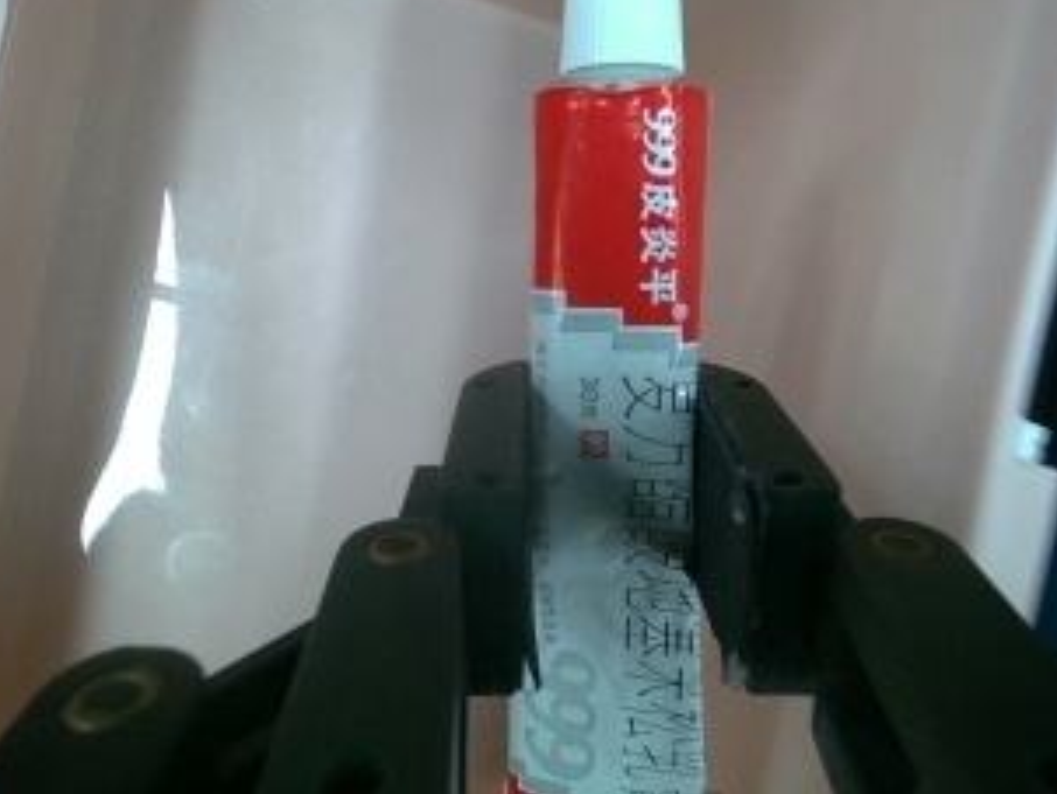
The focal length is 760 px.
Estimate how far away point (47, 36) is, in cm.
16.8
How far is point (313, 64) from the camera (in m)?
0.19
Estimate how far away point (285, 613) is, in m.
0.20
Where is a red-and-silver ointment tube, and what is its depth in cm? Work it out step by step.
Pixel: (610, 718)
Endpoints: (537, 377), (695, 378)
Size in the image = √((695 − 537)² + (378 − 377)²) = 158 px
Actual size ≈ 2.0 cm
Depth = focal length × actual size ÷ size in the image = 760 × 2.0 ÷ 158 = 9.6 cm
